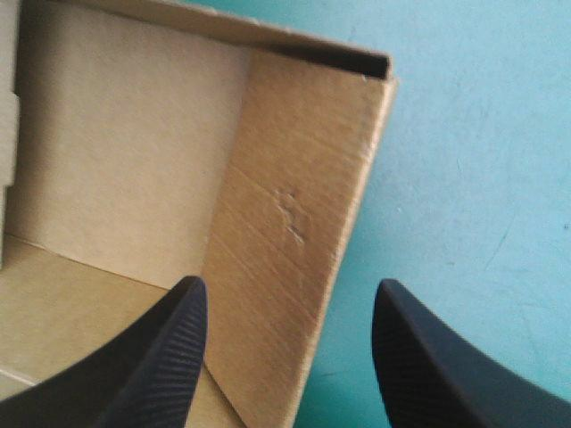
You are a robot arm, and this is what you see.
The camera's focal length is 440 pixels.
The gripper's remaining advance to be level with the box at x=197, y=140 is 19.0 centimeters.
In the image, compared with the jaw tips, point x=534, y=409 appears lower.
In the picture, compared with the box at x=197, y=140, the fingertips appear lower.
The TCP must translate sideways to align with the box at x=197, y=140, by 6.1 centimeters left.
